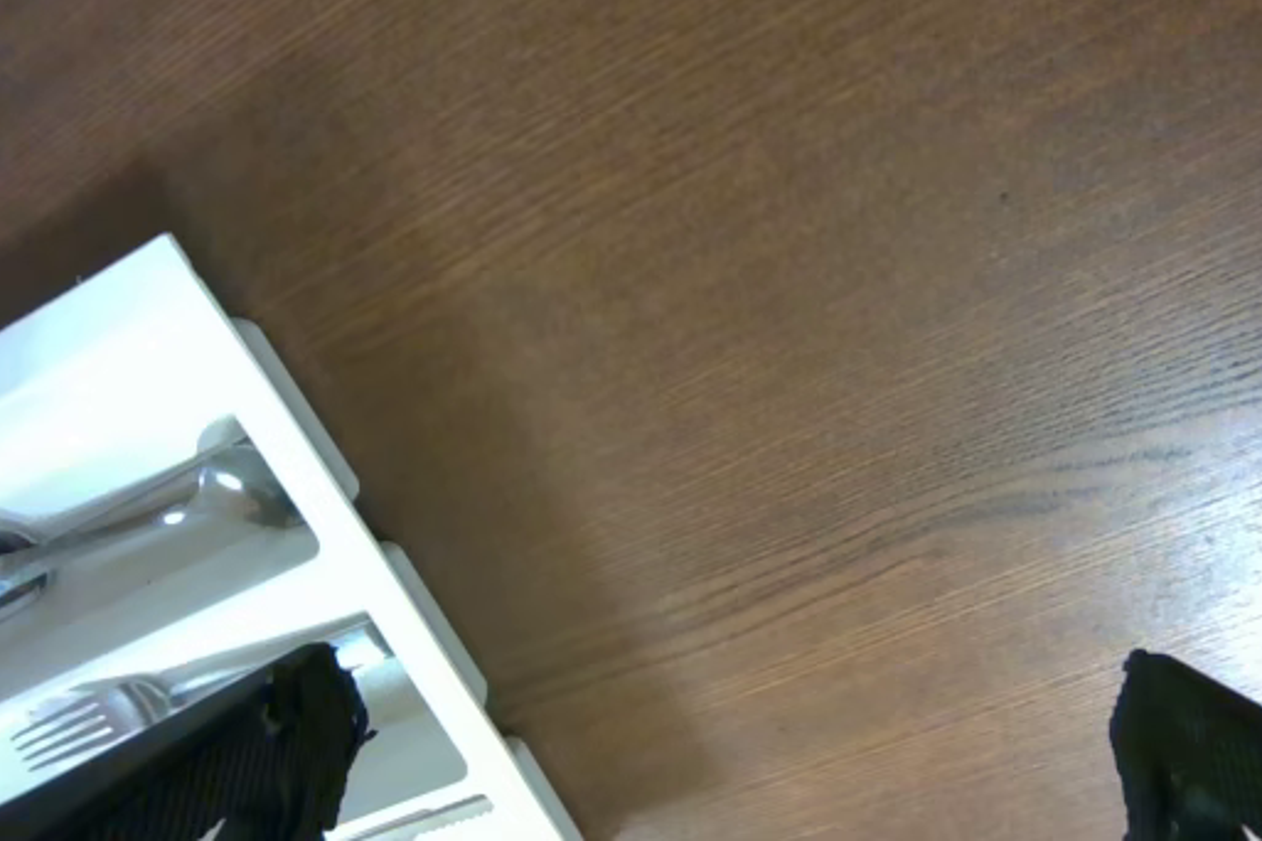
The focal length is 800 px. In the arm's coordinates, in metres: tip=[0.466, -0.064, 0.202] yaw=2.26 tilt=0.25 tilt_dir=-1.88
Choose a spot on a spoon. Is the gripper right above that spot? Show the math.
Spoon: pixel (222, 485)
Where the gripper would land: (812, 366)
Offset right in the image: about -0.254 m
Offset up in the image: about -0.059 m
Image right, in the arm's axes = (cos(yaw), sin(yaw)) = (cos(2.26), sin(2.26)) = (-0.636, 0.772)
Image up, in the arm's axes = (-sin(yaw), cos(yaw)) = (-0.772, -0.636)
Move = offset right * image right + offset up * image up = -0.254 * (-0.636, 0.772) + (-0.059) * (-0.772, -0.636) = (0.207, -0.159) m
New position = tip + move = (0.466, -0.064) + (0.207, -0.159) = (0.673, -0.223) m
Distance to move = sqrt(0.207^2 + (-0.159)^2) = 0.261 m
Lined up (within 0.02 m)? 0.261 >= 0.02, so no
